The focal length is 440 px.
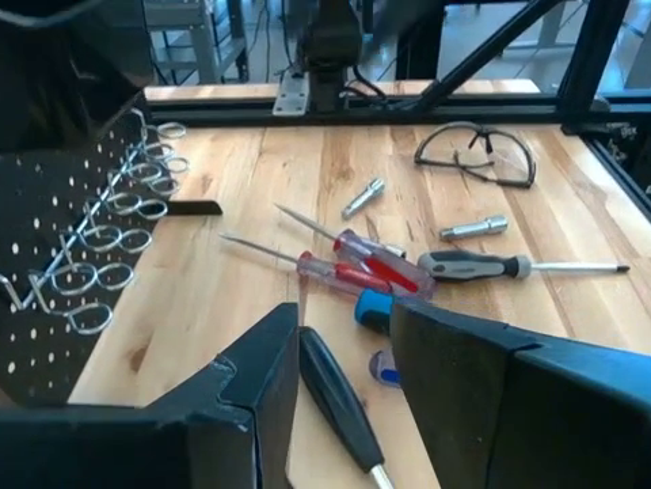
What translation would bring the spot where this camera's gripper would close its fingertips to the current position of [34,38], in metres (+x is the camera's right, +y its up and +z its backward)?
(-0.091, 0.079, -0.014)

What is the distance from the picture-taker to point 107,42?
157mm

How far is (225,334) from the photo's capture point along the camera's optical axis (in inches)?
15.15

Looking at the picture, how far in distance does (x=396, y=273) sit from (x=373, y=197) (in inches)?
6.23

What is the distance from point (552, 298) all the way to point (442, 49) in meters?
0.957

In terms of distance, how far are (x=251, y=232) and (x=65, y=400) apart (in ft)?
0.805

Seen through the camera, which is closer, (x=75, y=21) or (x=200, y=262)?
(x=75, y=21)

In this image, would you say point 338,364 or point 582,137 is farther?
point 582,137

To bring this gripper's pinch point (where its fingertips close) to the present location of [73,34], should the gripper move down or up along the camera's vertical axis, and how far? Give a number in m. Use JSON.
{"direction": "up", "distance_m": 0.086}

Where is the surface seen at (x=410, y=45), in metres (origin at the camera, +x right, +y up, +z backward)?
(0.217, 0.509, -1.132)

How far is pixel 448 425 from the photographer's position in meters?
0.078

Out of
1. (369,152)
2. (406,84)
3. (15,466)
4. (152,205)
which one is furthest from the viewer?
(406,84)

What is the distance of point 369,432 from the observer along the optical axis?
0.969 feet

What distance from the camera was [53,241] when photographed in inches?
11.82

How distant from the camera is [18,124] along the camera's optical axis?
0.455 ft

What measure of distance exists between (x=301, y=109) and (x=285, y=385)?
65.9cm

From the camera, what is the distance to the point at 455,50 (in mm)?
1172

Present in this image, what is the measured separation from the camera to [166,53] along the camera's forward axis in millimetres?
2466

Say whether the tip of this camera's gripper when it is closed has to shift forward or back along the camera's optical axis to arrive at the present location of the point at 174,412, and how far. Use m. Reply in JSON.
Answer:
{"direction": "back", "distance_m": 0.055}

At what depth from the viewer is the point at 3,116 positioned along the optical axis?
137 millimetres

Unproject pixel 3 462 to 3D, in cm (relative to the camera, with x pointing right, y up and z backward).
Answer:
(-2.6, -1.8, -3.5)

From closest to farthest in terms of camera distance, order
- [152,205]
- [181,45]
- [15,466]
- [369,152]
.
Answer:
[15,466] → [152,205] → [369,152] → [181,45]

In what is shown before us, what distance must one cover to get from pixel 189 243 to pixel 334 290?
0.176m

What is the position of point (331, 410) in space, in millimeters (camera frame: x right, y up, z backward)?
(4, -117, -308)

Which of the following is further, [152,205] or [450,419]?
[152,205]

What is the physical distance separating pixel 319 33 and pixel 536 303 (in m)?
0.435

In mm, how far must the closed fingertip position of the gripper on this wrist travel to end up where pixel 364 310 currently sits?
262
